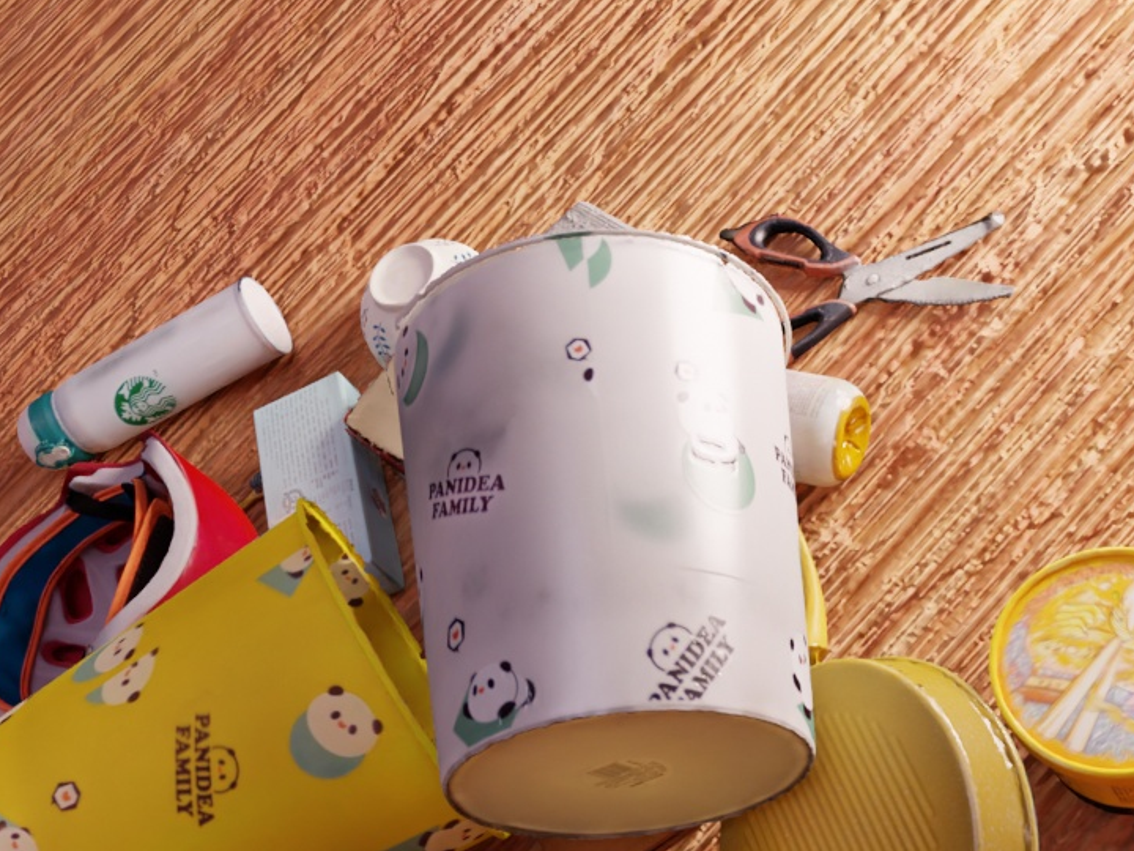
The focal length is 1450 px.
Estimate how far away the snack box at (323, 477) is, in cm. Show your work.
Edge pixels: (341, 374), (384, 589)
True size across the line of sight: about 15.7 cm
Size in pixels = sqrt((384 - 341)^2 + (589 - 374)^2) = 219 px
Distance from the camera = focal length * true size / size in pixels = 1450 * 15.7 / 219 = 103.9 cm
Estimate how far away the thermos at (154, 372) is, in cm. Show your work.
Edge pixels: (20, 447), (278, 306)
True size across the line of sight: about 23.3 cm
Size in pixels = sqrt((278 - 20)^2 + (447 - 306)^2) = 294 px
Distance from the camera = focal length * true size / size in pixels = 1450 * 23.3 / 294 = 114.9 cm
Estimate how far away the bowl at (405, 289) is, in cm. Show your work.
Edge pixels: (468, 246), (376, 362)
True size across the line of sight: about 11.1 cm
Size in pixels = sqrt((468 - 376)^2 + (362 - 246)^2) = 148 px
Distance from the camera = focal length * true size / size in pixels = 1450 * 11.1 / 148 = 108.8 cm
